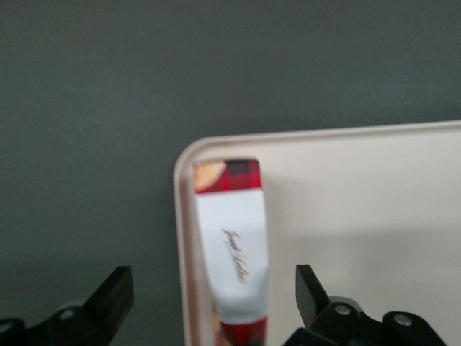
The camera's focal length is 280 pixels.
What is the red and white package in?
a white tray

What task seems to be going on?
picking up or placing a package

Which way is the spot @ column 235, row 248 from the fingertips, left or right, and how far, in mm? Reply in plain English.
I'd say 14 millimetres right.

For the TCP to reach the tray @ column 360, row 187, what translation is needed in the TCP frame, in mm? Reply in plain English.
It needs 123 millimetres right, 30 millimetres up and 83 millimetres forward.

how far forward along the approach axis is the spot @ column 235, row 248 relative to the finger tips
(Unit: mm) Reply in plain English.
It's 6 millimetres.

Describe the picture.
A black two-fingered gripper is held over a red and white package lying in the corner of a white tray on a dark grey surface.

